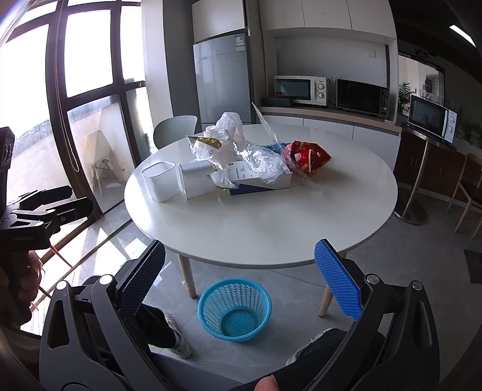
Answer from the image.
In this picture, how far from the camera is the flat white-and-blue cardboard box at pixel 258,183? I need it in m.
0.326 m from the camera.
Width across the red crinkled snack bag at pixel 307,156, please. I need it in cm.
Maybe 7.8 cm.
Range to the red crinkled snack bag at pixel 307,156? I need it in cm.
About 34.7 cm from the camera.
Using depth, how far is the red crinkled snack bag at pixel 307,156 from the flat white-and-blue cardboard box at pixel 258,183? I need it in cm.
I get 11.6 cm.
